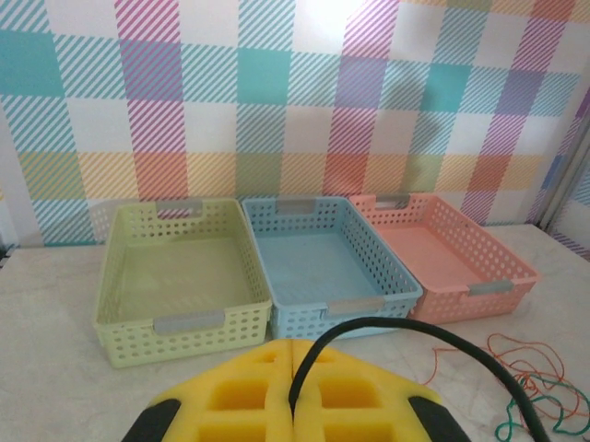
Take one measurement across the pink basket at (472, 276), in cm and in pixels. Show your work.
Physical size ≈ 32.8 cm
Opposite edges: (352, 196), (499, 314)
Size in pixels = √((499 - 352)² + (314 - 196)²) = 189 px
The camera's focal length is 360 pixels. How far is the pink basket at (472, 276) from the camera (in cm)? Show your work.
Depth = focal length · physical size / size in pixels = 360 · 32.8 / 189 = 62.5 cm
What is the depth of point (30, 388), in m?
0.409
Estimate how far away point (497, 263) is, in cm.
62.4
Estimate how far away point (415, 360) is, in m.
0.492
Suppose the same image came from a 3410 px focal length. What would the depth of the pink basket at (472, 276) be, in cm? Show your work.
Depth = focal length · physical size / size in pixels = 3410 · 32.8 / 189 = 591.8 cm
